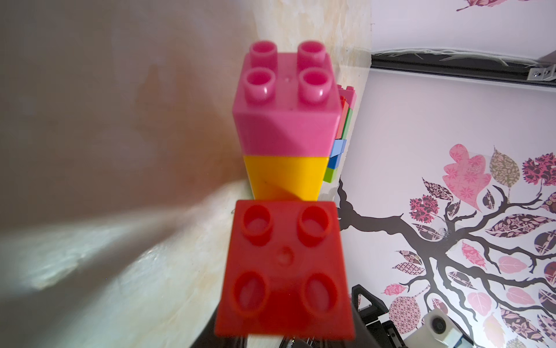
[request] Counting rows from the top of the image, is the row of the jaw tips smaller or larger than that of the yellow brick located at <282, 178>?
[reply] larger
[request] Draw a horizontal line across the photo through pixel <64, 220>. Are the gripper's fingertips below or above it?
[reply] below
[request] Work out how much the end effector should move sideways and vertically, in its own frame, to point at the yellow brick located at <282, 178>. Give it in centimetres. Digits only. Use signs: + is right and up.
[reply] 0.1, 4.7
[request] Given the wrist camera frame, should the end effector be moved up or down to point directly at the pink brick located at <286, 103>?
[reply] up
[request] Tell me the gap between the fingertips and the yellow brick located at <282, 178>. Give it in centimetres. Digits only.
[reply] 4.8
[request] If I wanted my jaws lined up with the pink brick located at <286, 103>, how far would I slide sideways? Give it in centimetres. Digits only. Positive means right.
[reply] 0.2
